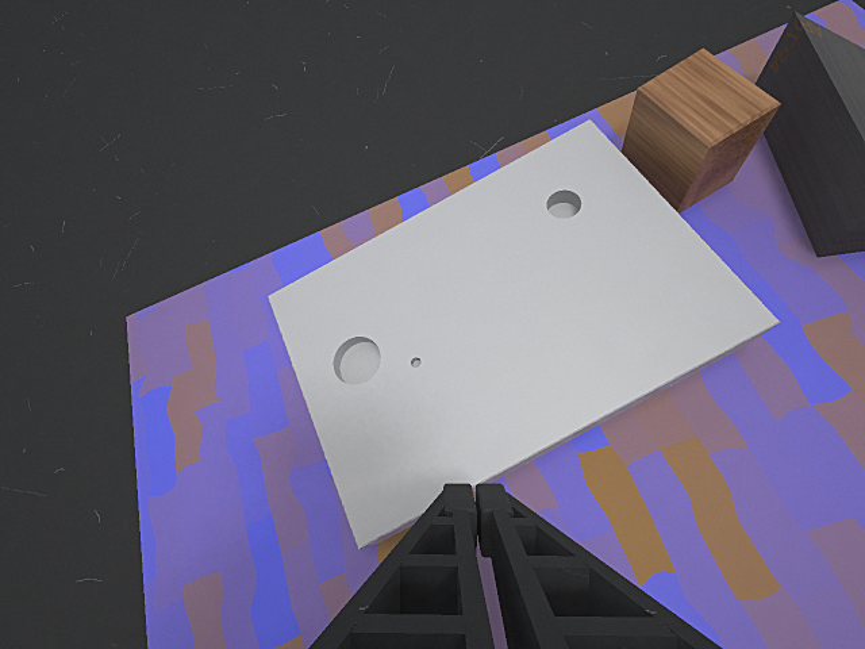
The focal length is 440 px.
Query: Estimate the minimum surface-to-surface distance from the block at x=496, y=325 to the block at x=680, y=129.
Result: Approx. 0.011 m
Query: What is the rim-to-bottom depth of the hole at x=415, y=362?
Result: Approx. 0.003 m
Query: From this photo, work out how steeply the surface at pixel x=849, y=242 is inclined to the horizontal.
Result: Approx. 90°
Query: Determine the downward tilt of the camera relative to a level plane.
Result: Approx. 66°
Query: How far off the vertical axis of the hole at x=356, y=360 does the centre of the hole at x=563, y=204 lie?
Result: Approx. 0.107 m
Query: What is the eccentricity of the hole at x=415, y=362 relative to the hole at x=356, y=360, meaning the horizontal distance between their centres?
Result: Approx. 0.025 m
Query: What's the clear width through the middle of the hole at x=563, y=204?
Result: Approx. 0.014 m
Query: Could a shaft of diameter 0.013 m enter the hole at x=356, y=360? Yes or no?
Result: Yes
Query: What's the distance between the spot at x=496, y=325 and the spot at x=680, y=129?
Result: Approx. 0.101 m
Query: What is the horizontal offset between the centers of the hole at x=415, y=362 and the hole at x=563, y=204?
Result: Approx. 0.090 m
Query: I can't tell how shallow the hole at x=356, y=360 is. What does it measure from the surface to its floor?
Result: Approx. 0.007 m
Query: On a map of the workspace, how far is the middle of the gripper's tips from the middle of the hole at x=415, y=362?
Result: Approx. 0.057 m
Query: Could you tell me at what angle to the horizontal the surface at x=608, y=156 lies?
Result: Approx. 0°
